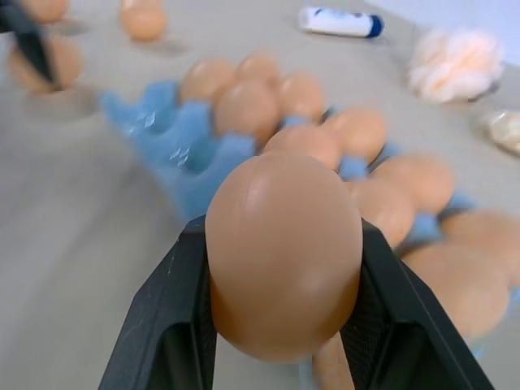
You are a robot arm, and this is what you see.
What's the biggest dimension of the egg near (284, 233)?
About 4.6 centimetres

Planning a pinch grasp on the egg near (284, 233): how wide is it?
About 3.2 centimetres

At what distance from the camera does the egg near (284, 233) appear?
About 6.4 centimetres

